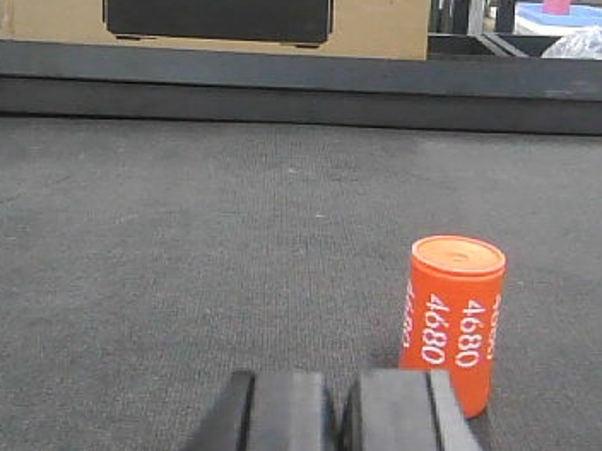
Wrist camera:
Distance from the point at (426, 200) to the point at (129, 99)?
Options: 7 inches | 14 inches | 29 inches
14 inches
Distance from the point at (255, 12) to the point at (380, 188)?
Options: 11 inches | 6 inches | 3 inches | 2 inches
11 inches
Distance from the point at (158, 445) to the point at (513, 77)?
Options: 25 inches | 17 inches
25 inches
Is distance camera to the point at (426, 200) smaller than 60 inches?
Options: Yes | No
Yes
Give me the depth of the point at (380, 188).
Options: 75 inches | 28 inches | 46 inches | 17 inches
28 inches
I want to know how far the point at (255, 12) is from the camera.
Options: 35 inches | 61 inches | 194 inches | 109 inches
35 inches
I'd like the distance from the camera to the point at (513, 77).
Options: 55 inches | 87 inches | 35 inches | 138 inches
35 inches
